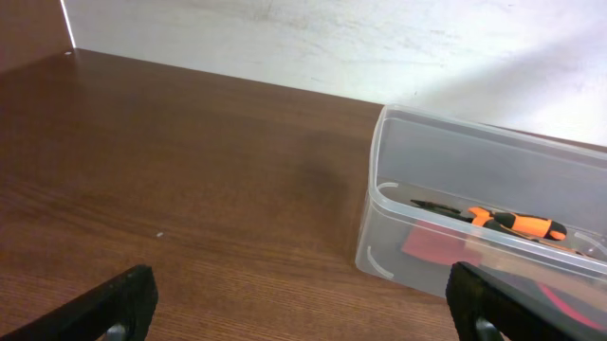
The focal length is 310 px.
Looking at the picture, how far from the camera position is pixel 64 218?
0.297 metres

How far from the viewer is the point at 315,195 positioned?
36.7 cm

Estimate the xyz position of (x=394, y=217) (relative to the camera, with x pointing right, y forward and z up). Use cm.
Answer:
(6.2, 21.7, -3.2)

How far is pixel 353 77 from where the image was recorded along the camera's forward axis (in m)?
0.599

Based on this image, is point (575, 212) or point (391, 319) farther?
point (575, 212)

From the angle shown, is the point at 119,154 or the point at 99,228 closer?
the point at 99,228

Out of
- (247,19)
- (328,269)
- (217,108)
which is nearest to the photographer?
(328,269)

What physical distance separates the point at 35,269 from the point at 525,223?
45.0cm

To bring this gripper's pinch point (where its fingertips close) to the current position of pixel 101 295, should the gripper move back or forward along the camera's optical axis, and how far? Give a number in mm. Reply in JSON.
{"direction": "back", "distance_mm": 25}

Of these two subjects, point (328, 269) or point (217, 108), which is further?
point (217, 108)

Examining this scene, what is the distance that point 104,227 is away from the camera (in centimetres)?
29.4

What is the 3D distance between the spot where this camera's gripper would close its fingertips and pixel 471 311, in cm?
4.8

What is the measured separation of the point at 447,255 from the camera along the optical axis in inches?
9.14

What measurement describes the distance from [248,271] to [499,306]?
0.230m

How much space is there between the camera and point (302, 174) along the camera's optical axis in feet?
1.300

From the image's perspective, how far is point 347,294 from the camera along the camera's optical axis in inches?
10.53

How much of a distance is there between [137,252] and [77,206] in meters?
0.095

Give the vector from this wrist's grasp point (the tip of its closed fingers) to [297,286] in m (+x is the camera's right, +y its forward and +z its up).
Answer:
(-0.006, 0.172, -0.067)

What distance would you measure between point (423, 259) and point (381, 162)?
18.1 cm

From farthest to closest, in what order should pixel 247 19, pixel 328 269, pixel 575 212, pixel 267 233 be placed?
1. pixel 247 19
2. pixel 575 212
3. pixel 267 233
4. pixel 328 269

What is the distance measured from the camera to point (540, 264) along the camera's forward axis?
0.687ft

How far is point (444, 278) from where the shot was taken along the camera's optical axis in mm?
256

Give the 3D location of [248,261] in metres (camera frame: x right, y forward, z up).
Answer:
(-0.052, 0.282, -0.083)

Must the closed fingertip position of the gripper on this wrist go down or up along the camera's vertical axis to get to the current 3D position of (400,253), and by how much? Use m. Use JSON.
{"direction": "down", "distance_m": 0.033}

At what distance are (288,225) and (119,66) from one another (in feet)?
1.737

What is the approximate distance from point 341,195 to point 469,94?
378mm

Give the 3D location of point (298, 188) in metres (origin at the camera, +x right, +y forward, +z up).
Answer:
(-0.009, 0.374, -0.020)
